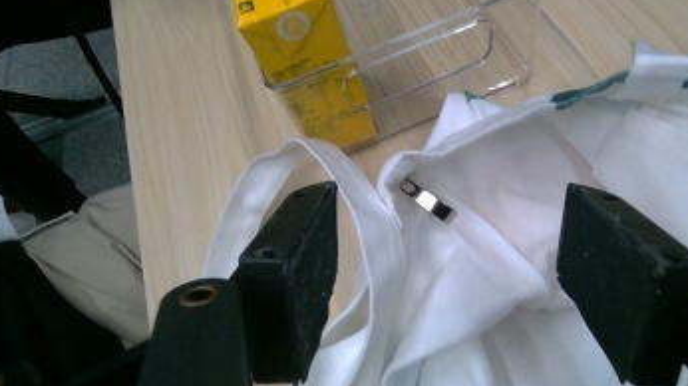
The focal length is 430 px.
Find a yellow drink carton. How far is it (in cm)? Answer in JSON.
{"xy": [289, 24], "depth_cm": 18.4}
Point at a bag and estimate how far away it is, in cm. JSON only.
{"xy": [458, 341], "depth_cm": 17.9}
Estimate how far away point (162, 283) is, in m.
0.25
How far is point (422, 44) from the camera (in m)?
0.21
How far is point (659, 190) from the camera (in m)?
0.20
